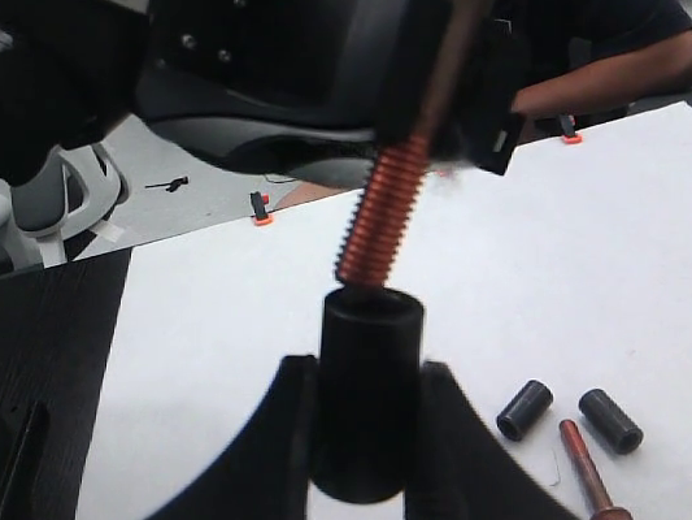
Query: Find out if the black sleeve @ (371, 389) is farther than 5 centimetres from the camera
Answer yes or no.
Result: Yes.
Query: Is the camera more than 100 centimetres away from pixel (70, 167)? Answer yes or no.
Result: Yes.
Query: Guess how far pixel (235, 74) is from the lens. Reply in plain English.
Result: I'd estimate 13.3 centimetres.
